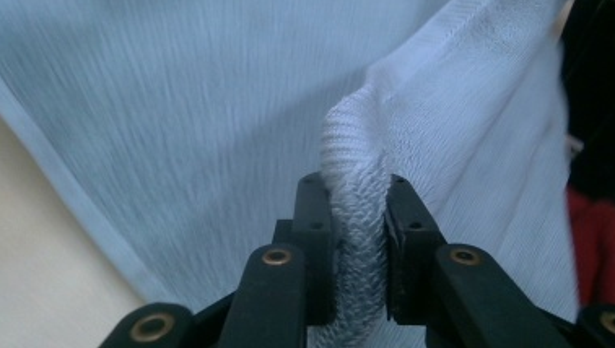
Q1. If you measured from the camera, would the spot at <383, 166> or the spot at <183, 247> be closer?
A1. The spot at <383, 166> is the nearer one.

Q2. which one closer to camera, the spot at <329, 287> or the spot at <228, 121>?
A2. The spot at <329, 287>, I think.

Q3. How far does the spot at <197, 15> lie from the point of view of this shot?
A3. I'd estimate 19.3cm.

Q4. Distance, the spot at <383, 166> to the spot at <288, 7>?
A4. Best guess: 16.0cm.

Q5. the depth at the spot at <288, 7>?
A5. Roughly 21.9cm from the viewpoint.

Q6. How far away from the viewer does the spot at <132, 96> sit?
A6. That's 16.3cm.

